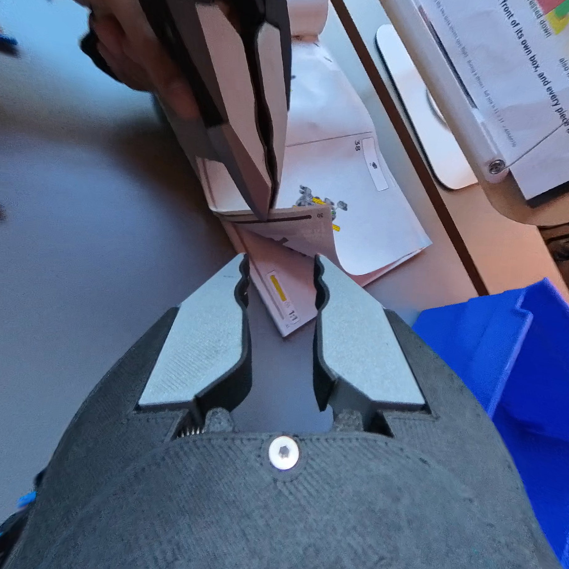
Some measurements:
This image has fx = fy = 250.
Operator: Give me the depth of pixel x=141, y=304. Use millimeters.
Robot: 174 mm
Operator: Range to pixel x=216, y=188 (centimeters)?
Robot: 20.0 cm
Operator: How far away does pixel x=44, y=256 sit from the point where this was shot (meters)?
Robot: 0.159 m
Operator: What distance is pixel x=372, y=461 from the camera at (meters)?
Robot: 0.049 m
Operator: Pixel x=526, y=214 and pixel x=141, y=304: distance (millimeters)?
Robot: 340 mm
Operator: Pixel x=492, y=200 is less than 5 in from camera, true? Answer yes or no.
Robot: no
